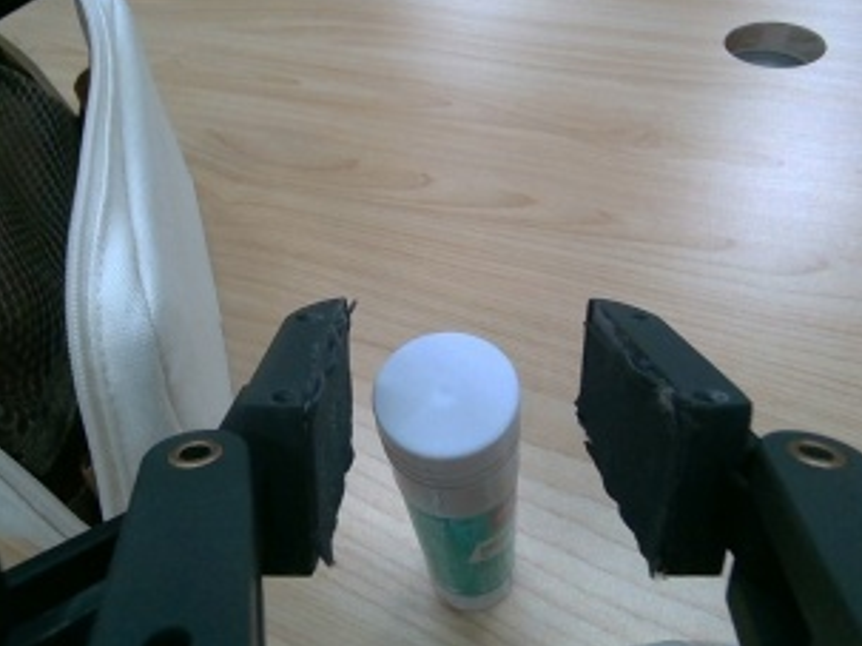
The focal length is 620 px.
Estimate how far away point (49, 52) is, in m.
0.440
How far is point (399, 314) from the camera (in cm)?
24.3
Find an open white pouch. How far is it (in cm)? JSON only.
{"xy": [120, 254], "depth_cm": 12.9}
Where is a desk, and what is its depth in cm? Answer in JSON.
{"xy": [610, 183], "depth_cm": 27.8}
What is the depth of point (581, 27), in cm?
37.2
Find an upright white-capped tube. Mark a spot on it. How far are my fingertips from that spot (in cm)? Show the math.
Where the fingertips would meet: pixel (465, 346), depth: about 11.2 cm
Upright white-capped tube: pixel (450, 462), depth: about 10.1 cm
Forward = object depth - fingertip depth = 10.1 - 11.2 = -1.1 cm
Right of the fingertips: about -0.3 cm
Down from the fingertips: about 1.8 cm
Distance = sqrt(forward^2 + right^2 + down^2) = sqrt((-1.1)^2 + (-0.3)^2 + 1.8^2) = 2.1 cm
